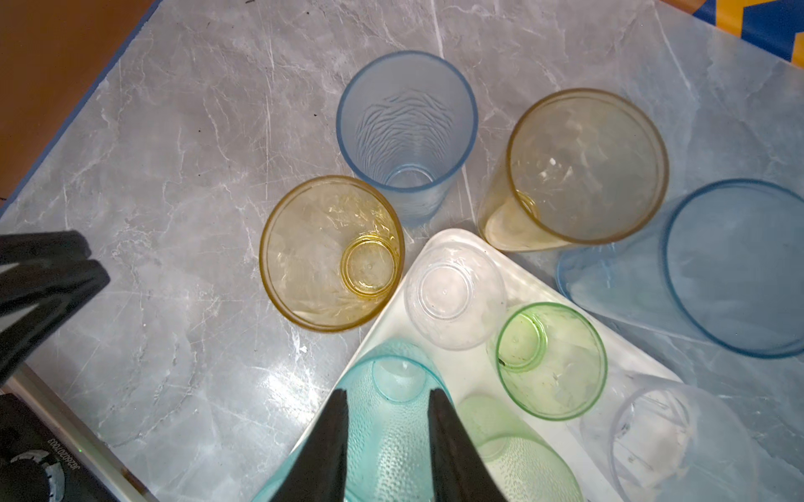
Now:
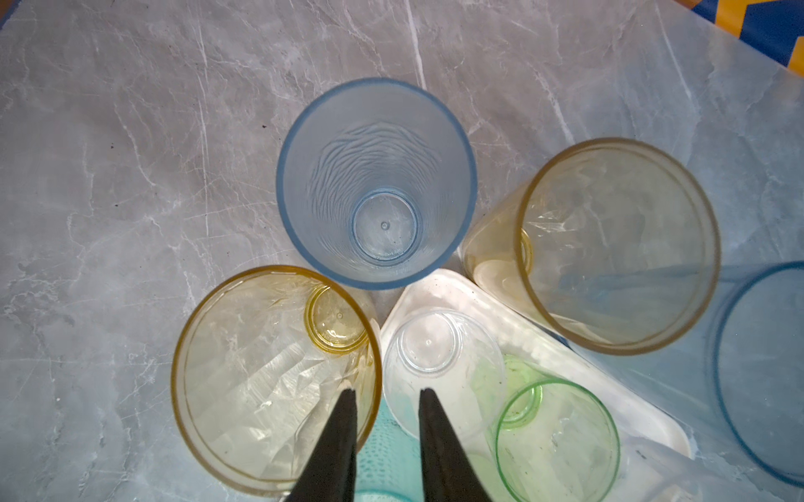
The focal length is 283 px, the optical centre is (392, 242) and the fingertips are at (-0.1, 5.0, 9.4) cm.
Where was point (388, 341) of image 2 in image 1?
[410, 289]
